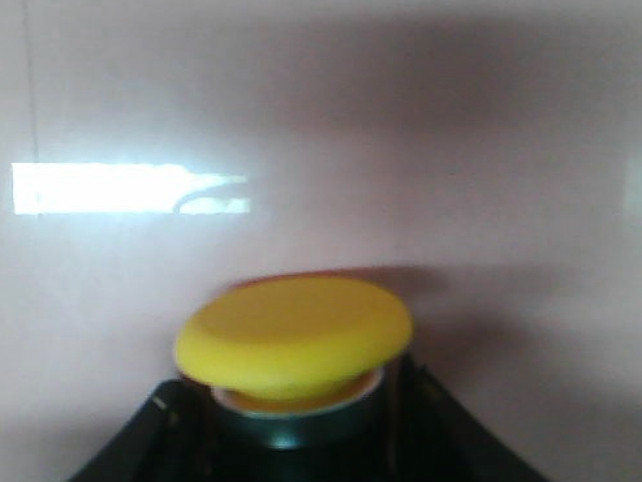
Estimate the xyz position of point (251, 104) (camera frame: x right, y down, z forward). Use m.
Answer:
(-0.013, -0.026, 0.121)

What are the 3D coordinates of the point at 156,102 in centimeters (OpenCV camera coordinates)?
(-3.1, -2.6, 12.0)

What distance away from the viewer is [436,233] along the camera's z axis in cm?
12.7

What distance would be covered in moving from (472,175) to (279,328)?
0.051m

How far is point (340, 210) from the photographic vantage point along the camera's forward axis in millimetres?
125

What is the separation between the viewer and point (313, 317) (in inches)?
4.15

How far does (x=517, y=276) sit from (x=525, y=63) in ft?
0.133

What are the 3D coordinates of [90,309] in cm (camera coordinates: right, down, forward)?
(-4.6, 1.4, 12.5)

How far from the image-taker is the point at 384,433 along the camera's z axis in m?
0.091

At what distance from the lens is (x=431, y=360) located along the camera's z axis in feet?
0.427

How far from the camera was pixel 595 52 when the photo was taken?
0.124 m

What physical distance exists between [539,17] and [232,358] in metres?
0.084

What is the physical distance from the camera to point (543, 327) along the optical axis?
0.131 m

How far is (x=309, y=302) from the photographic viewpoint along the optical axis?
0.111 meters

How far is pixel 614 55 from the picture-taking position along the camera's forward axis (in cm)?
12.4

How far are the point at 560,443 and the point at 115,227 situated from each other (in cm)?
10.0

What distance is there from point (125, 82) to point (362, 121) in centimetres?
4.5
